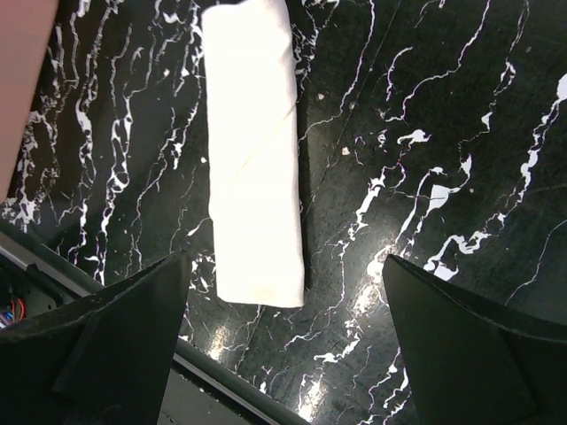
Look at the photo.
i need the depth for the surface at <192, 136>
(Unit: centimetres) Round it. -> 33 centimetres
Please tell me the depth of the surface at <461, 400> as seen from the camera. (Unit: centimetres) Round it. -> 8 centimetres
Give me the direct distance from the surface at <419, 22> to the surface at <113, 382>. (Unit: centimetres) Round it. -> 28 centimetres
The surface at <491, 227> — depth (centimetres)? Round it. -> 25 centimetres
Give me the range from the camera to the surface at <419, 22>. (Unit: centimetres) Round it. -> 25 centimetres
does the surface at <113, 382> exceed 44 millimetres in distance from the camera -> yes
